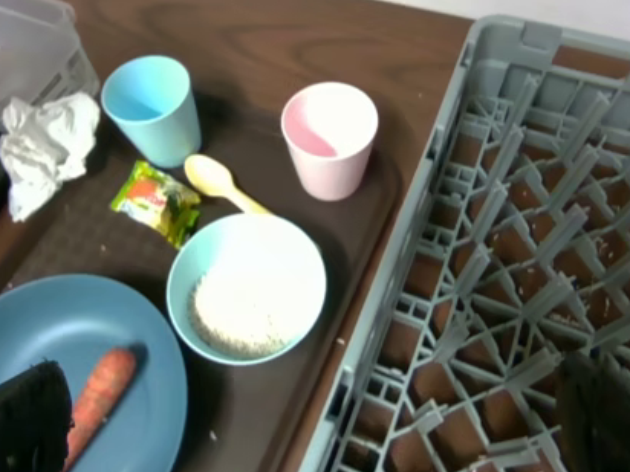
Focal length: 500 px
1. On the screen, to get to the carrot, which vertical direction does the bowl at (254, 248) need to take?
Down
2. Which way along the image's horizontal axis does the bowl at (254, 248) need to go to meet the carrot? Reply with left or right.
Left
